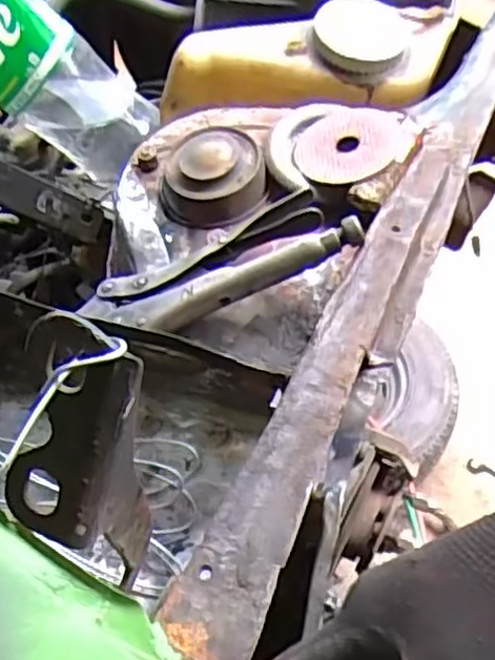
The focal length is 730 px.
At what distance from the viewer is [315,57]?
0.58m

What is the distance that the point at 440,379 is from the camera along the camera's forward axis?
1.52 m

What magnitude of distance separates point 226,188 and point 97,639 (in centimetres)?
31.1

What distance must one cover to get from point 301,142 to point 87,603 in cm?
33.9

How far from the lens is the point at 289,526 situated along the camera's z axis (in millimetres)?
339

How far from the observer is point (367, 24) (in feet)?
2.02

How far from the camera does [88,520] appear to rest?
8.51 inches

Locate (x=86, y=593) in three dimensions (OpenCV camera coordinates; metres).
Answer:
(-0.070, 0.115, 0.305)

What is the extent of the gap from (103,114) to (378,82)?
0.30m

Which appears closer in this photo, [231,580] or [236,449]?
[231,580]

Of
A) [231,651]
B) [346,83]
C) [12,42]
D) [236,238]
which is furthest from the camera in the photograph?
[12,42]

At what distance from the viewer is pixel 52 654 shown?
257 millimetres

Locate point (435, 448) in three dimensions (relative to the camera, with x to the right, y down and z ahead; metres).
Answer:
(0.368, 0.234, 1.436)

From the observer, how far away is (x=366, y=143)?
1.656 ft

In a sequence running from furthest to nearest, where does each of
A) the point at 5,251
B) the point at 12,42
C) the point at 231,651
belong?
the point at 5,251 → the point at 12,42 → the point at 231,651

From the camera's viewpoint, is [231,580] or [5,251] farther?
[5,251]

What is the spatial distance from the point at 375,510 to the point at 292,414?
609 mm

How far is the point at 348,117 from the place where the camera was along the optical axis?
1.702 feet

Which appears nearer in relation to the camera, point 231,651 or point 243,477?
point 231,651

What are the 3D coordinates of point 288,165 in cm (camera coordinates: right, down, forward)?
(2.6, -10.6, 50.4)

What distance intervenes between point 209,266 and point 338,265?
82 mm

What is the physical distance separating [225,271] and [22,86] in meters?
0.35

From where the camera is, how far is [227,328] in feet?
1.56
